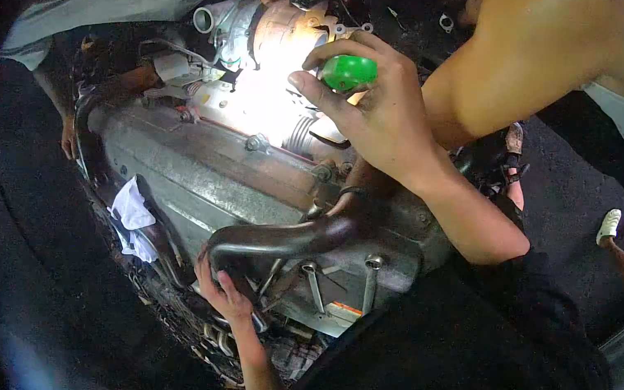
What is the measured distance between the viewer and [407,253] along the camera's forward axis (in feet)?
1.19

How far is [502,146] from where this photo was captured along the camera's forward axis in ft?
2.81

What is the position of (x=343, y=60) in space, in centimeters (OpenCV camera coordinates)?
(1.7, -8.4, 14.2)

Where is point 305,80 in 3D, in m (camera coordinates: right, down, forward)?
(-0.008, -0.090, 0.186)

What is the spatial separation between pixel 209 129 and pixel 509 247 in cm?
53.7

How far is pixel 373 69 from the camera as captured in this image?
0.467 feet

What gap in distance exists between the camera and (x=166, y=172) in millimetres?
411

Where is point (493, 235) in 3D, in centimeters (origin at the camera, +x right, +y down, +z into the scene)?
(19.6, 4.4, 22.2)

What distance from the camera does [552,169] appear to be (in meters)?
0.77

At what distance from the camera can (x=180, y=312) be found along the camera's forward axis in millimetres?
1100

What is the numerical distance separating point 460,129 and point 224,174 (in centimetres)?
34.5

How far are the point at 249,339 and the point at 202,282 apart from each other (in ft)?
0.43

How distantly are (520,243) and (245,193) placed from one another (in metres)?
0.40

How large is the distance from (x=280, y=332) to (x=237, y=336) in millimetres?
848

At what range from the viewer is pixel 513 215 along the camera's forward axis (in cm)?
52.8

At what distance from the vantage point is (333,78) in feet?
0.57

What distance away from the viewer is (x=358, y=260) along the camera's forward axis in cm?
35.7

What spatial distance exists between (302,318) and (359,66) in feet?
1.64
